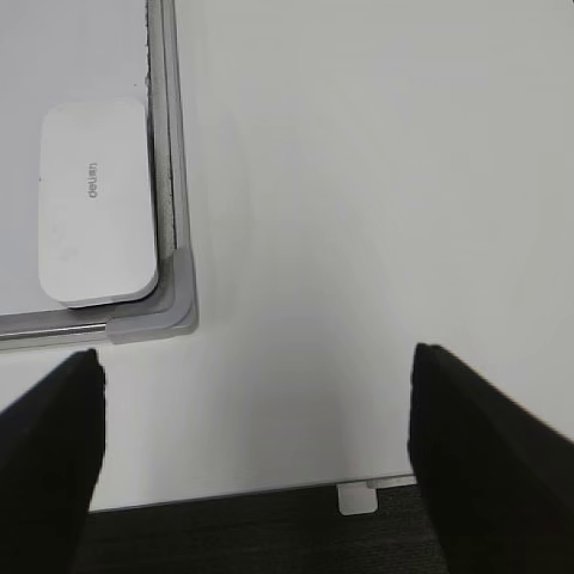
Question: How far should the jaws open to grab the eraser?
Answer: In reality, the eraser is 0.062 metres wide.

